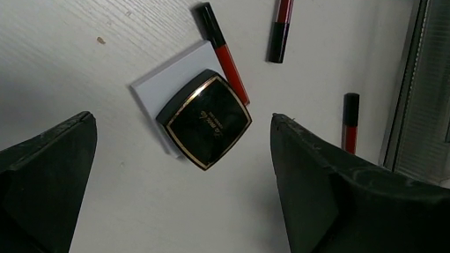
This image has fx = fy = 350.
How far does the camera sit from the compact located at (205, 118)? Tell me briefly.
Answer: Depth: 281 millimeters.
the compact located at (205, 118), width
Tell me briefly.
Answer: Around 64 millimeters, I'd say.
